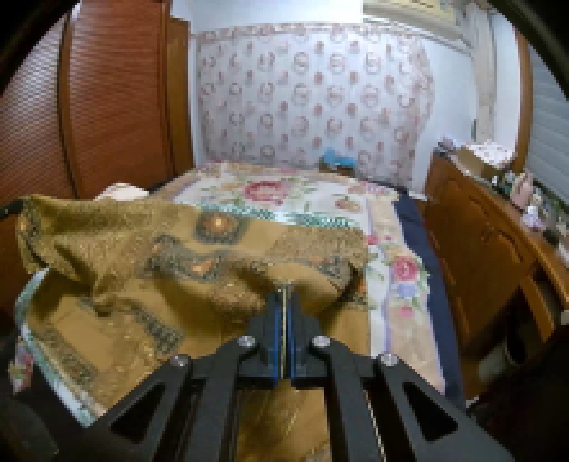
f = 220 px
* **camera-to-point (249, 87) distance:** 6 feet.
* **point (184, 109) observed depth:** 5 feet.
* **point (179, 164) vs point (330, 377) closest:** Point (330, 377).
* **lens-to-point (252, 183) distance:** 4 feet.
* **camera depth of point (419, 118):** 5 feet.
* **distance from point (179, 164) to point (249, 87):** 3 feet.
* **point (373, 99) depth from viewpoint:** 5 feet.
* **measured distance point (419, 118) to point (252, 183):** 5 feet.
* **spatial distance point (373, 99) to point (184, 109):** 6 feet.
